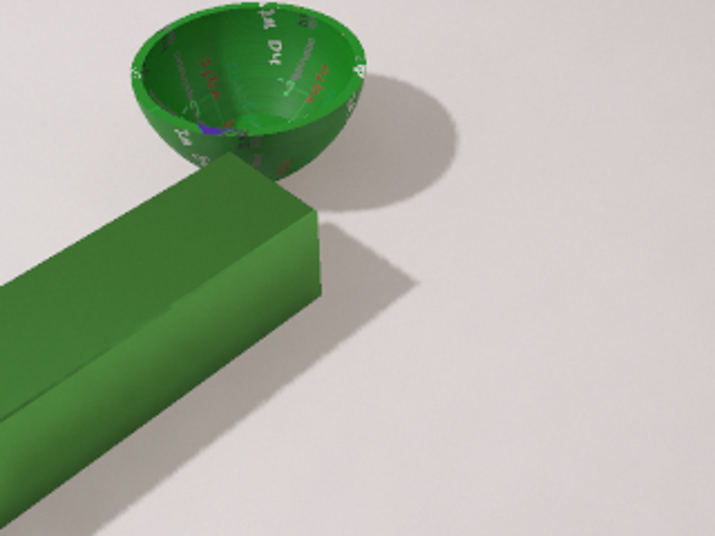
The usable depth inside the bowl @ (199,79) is 42 millimeters.
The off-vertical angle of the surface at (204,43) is 18°.
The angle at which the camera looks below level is 46°.
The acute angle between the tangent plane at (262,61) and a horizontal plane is 60°.
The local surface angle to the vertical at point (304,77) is 32°.
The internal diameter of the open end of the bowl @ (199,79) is 85 millimeters.
